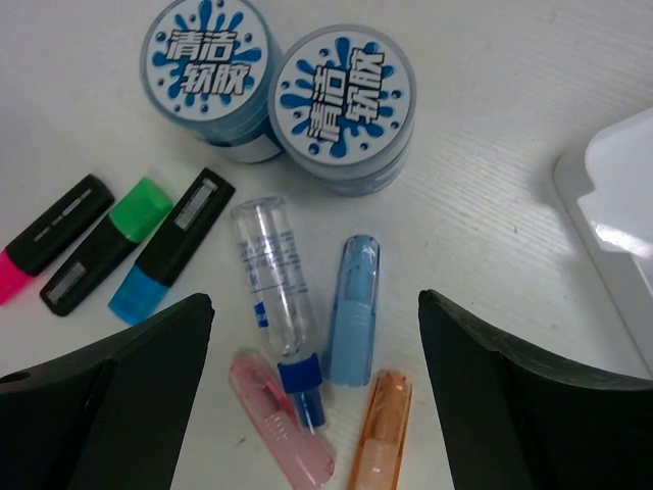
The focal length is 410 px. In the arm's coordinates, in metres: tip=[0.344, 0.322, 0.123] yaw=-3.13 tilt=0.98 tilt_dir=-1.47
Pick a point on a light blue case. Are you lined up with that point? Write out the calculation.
Light blue case: at (354, 311)
Where the gripper would land, going straight down: (340, 296)
Offset right in the image ~ 0.008 m
Offset up in the image ~ -0.009 m
Image right, in the arm's axes = (cos(yaw), sin(yaw)) = (cos(-3.13), sin(-3.13)) = (-1.000, -0.012)
Image up, in the arm's axes = (-sin(yaw), cos(yaw)) = (0.012, -1.000)
Move = offset right * image right + offset up * image up = 0.008 * (-1.000, -0.012) + (-0.009) * (0.012, -1.000) = (-0.008, 0.009) m
New position = tip + move = (0.344, 0.322) + (-0.008, 0.009) = (0.336, 0.331) m
Length of the move = sqrt((-0.008)**2 + 0.009**2) = 0.012 m
Lined up (within 0.02 m)? 0.012 < 0.02, so yes
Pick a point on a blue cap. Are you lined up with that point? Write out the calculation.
Blue cap: at (300, 375)
Where the gripper would land, going straight down: (340, 296)
Offset right in the image ~ -0.021 m
Offset up in the image ~ -0.043 m
Image right, in the arm's axes = (cos(yaw), sin(yaw)) = (cos(-3.13), sin(-3.13)) = (-1.000, -0.012)
Image up, in the arm's axes = (-sin(yaw), cos(yaw)) = (0.012, -1.000)
Move = offset right * image right + offset up * image up = -0.021 * (-1.000, -0.012) + (-0.043) * (0.012, -1.000) = (0.020, 0.043) m
New position = tip + move = (0.344, 0.322) + (0.020, 0.043) = (0.364, 0.365) m
Length of the move = sqrt(0.020**2 + 0.043**2) = 0.047 m
Lined up (within 0.02 m)? 0.047 >= 0.02, so no
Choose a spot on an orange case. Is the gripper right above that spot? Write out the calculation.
Orange case: at (383, 434)
Where the gripper would land, going straight down: (340, 296)
Offset right in the image ~ 0.022 m
Offset up in the image ~ -0.077 m
Image right, in the arm's axes = (cos(yaw), sin(yaw)) = (cos(-3.13), sin(-3.13)) = (-1.000, -0.012)
Image up, in the arm's axes = (-sin(yaw), cos(yaw)) = (0.012, -1.000)
Move = offset right * image right + offset up * image up = 0.022 * (-1.000, -0.012) + (-0.077) * (0.012, -1.000) = (-0.023, 0.077) m
New position = tip + move = (0.344, 0.322) + (-0.023, 0.077) = (0.321, 0.399) m
Length of the move = sqrt((-0.023)**2 + 0.077**2) = 0.080 m
Lined up (within 0.02 m)? 0.080 >= 0.02, so no
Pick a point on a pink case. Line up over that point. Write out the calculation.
Pink case: at (281, 434)
Where the gripper would land, going straight down: (340, 296)
Offset right in the image ~ -0.037 m
Offset up in the image ~ -0.079 m
Image right, in the arm's axes = (cos(yaw), sin(yaw)) = (cos(-3.13), sin(-3.13)) = (-1.000, -0.012)
Image up, in the arm's axes = (-sin(yaw), cos(yaw)) = (0.012, -1.000)
Move = offset right * image right + offset up * image up = -0.037 * (-1.000, -0.012) + (-0.079) * (0.012, -1.000) = (0.036, 0.079) m
New position = tip + move = (0.344, 0.322) + (0.036, 0.079) = (0.380, 0.401) m
Length of the move = sqrt(0.036**2 + 0.079**2) = 0.087 m
Lined up already (within 0.02 m)? 0.087 >= 0.02, so no
